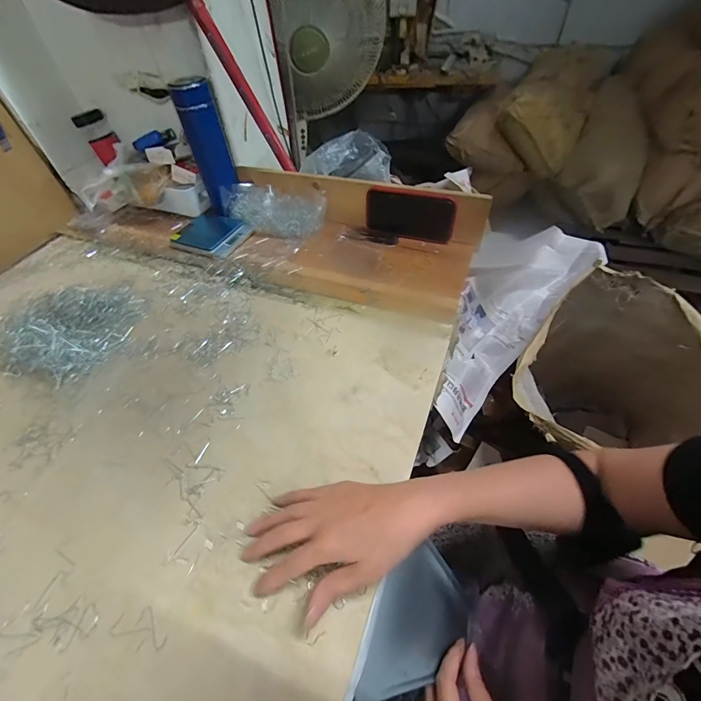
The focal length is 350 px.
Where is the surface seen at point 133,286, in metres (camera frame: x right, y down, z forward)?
(-0.355, -0.105, 0.572)

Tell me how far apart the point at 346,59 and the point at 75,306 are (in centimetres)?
81.1

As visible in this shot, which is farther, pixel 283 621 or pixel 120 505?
pixel 120 505

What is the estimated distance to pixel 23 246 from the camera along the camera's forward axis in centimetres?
64.8

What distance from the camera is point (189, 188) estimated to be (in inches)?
25.80

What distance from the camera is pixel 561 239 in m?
0.722

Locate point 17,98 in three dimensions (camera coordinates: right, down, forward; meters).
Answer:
(-0.568, -0.430, 0.596)

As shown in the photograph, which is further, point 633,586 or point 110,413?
point 110,413

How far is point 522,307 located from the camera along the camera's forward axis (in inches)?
28.37

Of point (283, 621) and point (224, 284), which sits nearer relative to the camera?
point (283, 621)

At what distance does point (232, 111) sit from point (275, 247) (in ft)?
0.822

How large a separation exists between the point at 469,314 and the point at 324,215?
34.1cm

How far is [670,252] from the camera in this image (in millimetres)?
1474

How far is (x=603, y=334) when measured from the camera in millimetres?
735

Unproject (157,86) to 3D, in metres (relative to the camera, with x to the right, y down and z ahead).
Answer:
(-0.333, -0.454, 0.601)

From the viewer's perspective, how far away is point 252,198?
25.32 inches

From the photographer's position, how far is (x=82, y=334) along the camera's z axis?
0.486 meters

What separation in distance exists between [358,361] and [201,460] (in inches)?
8.54

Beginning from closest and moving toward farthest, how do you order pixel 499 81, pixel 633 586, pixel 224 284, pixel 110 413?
pixel 633 586 → pixel 110 413 → pixel 224 284 → pixel 499 81

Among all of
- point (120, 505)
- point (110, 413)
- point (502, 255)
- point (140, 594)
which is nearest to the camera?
point (140, 594)

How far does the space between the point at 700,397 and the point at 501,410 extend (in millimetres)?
312

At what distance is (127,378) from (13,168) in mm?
492

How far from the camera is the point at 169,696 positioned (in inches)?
10.30
